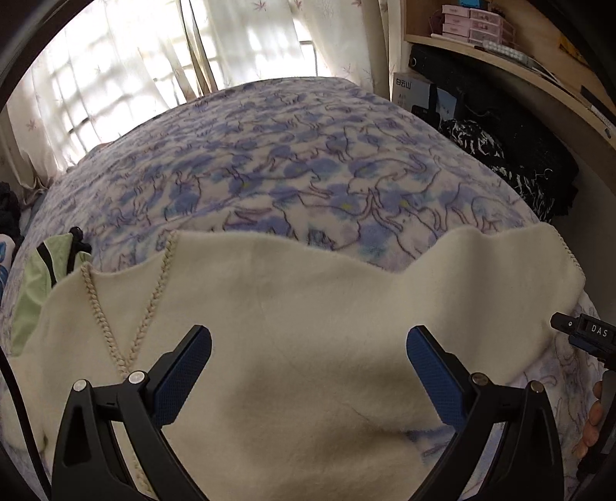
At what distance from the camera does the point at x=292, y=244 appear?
Approximately 27 cm
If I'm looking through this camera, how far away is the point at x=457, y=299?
Approximately 18 cm
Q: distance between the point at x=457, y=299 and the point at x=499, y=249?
Approximately 14 cm
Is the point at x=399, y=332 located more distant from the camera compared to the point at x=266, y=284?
No
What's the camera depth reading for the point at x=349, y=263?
Approximately 25 cm
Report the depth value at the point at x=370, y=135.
Approximately 40 cm
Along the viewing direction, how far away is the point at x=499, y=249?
Approximately 24 cm
